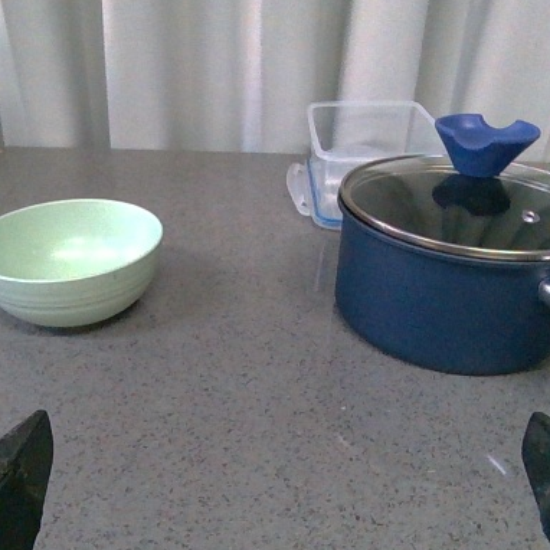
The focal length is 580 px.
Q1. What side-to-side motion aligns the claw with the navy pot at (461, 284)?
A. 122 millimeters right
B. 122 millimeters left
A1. A.

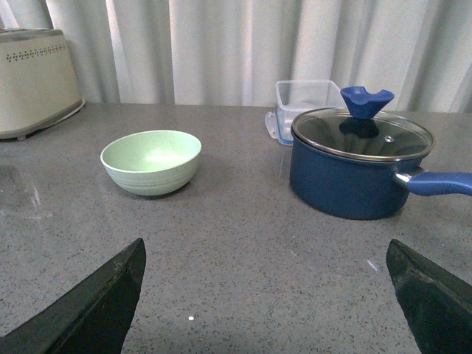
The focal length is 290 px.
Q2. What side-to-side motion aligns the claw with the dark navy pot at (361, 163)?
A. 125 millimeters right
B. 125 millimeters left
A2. A.

